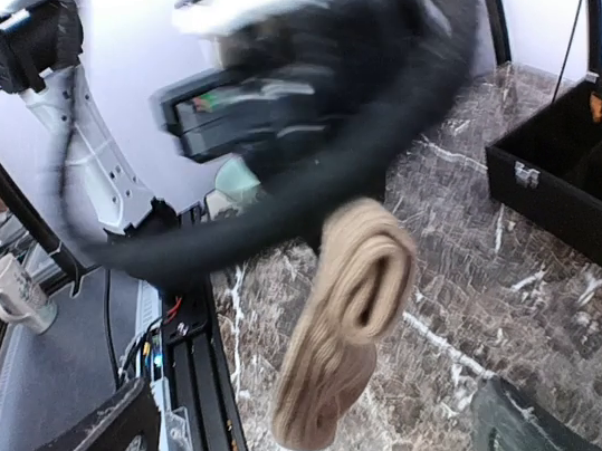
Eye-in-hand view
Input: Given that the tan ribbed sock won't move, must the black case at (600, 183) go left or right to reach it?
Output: left
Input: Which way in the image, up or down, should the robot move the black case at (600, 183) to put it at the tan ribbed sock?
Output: down
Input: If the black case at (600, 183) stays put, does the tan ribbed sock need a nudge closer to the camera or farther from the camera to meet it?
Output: farther
